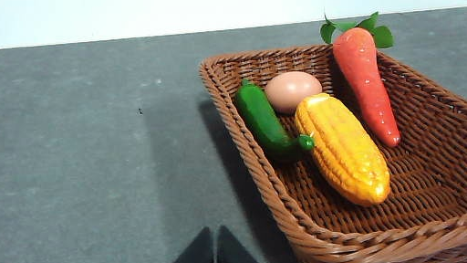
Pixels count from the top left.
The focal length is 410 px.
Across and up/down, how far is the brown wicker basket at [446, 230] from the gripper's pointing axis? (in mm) 117 mm to the right / 48 mm down
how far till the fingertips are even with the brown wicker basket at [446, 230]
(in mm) 78 mm
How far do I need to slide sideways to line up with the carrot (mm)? 143 mm to the right
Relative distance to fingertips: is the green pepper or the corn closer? The corn
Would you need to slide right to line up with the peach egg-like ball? Yes
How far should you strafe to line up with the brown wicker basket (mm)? 117 mm to the right
